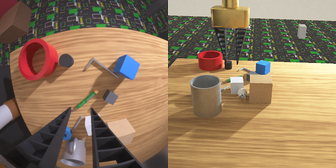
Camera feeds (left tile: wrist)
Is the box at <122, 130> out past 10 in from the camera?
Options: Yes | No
No
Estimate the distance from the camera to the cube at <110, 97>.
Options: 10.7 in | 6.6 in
6.6 in
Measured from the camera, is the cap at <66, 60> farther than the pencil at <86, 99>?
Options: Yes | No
No
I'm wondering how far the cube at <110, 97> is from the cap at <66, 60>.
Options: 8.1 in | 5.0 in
5.0 in
